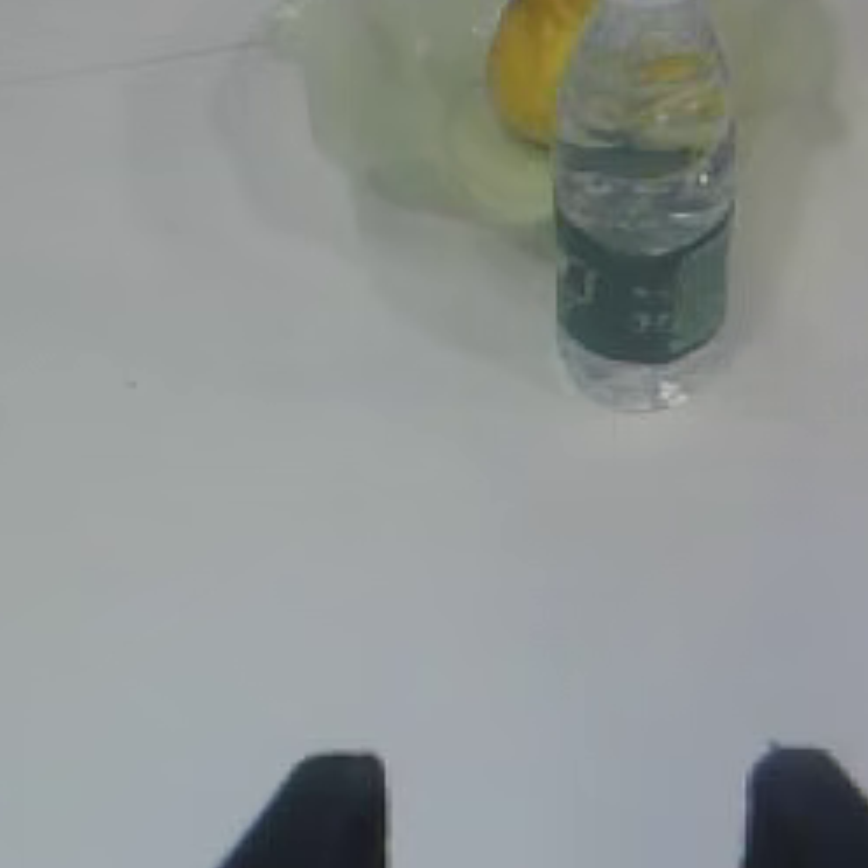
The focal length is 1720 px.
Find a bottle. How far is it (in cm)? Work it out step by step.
Position in the image: (642, 155)
Endpoints: (554, 154), (733, 154)
Size in pixels = 733 - 554 = 179 px
Real size ≈ 5.6 cm
Distance from the camera = focal length · real size / size in pixels = 1720 · 5.6 / 179 = 53.8 cm
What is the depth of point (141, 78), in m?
0.738
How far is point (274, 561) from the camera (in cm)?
56.7
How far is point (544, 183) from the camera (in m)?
0.677
